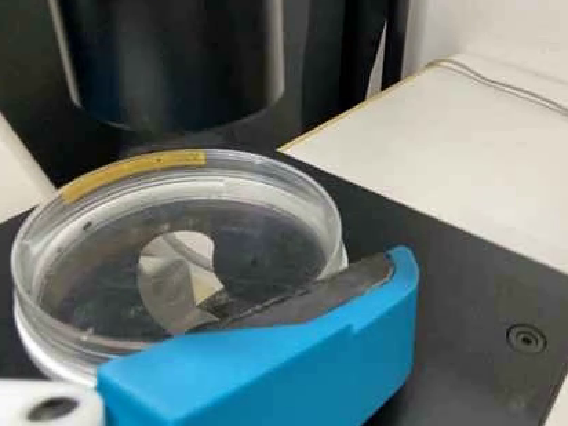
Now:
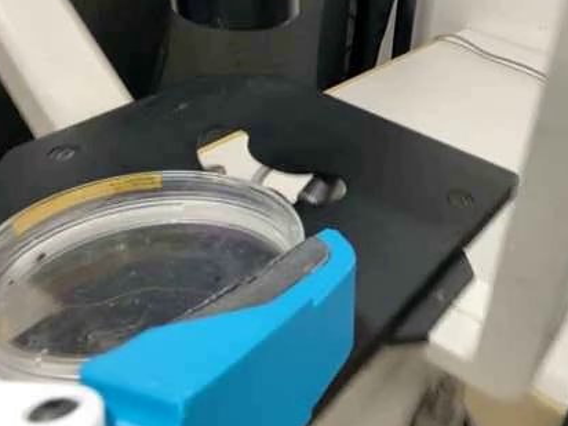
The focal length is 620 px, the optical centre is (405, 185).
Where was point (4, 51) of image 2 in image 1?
out of view
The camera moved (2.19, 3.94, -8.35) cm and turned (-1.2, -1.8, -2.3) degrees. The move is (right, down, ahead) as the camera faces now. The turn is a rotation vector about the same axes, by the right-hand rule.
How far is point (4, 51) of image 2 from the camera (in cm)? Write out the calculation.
Match in image 1: out of view, so can't triangulate
Depth ≈ 29.5 cm
